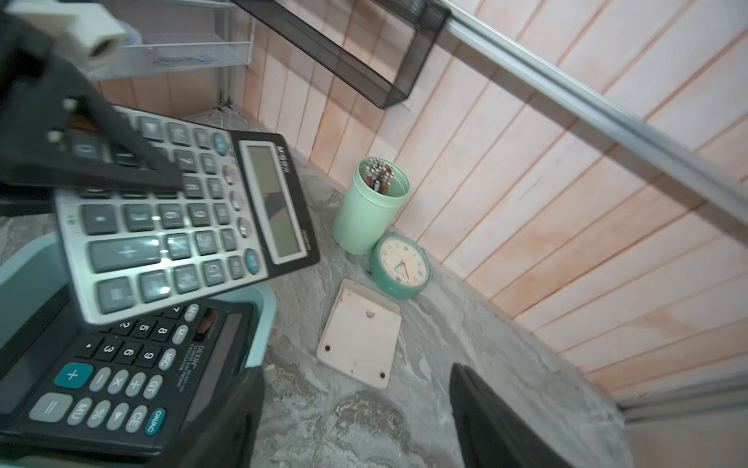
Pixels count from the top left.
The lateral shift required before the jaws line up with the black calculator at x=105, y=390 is 21 cm left.
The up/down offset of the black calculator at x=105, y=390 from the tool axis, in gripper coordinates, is 12 cm down.
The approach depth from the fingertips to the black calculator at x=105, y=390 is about 7 cm.
